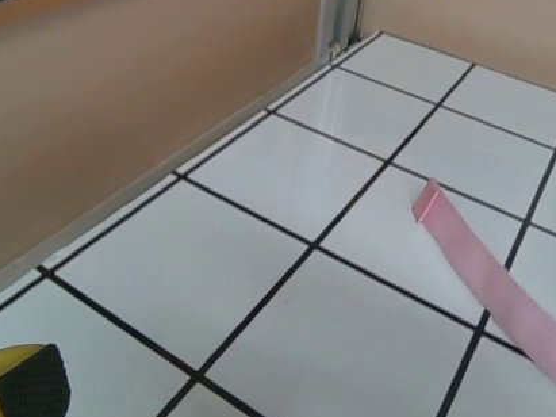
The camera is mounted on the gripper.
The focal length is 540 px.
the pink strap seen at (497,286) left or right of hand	Right.
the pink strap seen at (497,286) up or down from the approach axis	Down.
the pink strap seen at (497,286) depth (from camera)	30 centimetres.
